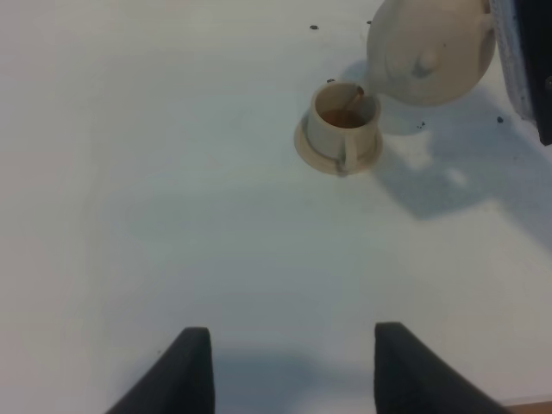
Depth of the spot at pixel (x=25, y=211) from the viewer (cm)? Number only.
36.6
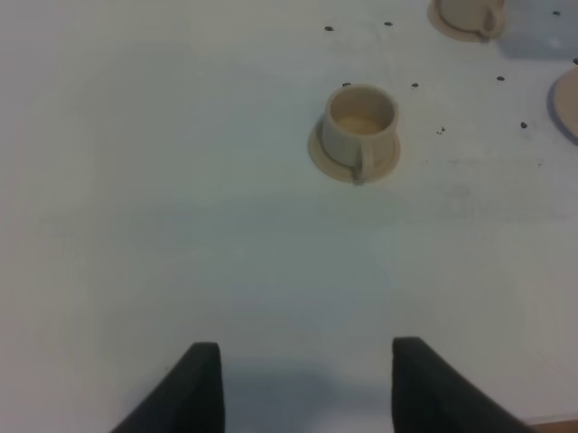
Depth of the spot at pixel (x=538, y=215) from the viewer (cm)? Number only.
39.2
